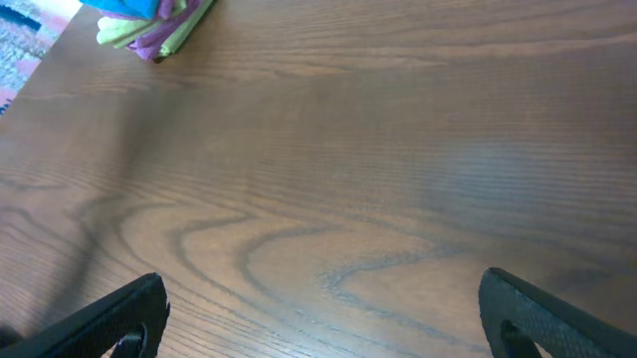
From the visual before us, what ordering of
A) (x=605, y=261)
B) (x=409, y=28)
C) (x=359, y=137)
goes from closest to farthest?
1. (x=605, y=261)
2. (x=359, y=137)
3. (x=409, y=28)

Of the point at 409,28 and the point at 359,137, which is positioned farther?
the point at 409,28

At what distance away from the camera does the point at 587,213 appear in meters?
0.215

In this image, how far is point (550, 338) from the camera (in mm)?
67

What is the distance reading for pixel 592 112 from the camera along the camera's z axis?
24.2 cm

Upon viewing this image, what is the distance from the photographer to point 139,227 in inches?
15.17

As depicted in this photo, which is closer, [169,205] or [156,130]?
[169,205]

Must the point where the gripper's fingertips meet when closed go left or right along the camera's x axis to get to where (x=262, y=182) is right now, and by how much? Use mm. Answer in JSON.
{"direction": "left", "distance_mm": 56}

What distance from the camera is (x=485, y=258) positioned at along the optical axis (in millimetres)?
228

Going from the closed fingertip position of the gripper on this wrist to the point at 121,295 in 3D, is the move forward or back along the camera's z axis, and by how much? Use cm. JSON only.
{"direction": "back", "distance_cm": 1.7}

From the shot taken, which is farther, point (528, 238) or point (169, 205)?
point (169, 205)

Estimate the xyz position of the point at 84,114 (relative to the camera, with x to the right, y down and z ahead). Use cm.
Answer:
(-41.5, -11.3, 57.3)

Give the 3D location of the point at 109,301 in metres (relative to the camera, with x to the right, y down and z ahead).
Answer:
(-0.048, 0.029, 0.075)

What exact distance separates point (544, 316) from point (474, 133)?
0.231m

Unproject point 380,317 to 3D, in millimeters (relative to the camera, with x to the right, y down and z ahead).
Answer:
(48, 104, 238)

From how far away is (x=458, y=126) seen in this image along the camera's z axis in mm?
281

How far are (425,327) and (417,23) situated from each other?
30.4 cm

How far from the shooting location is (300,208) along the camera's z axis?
308mm

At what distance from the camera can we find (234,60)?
18.00 inches

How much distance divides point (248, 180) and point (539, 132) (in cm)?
27.0

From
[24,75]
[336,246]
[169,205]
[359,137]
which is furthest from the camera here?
[24,75]

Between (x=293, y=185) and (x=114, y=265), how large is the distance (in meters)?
0.238

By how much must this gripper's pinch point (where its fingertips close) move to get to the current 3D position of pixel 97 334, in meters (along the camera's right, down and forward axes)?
(-0.046, -0.002, -0.027)

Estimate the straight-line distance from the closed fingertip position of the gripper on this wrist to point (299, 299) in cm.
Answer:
18.8

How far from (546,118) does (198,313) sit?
1.130ft

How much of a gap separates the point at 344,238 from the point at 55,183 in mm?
497

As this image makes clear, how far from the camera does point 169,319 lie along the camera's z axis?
31.2 cm
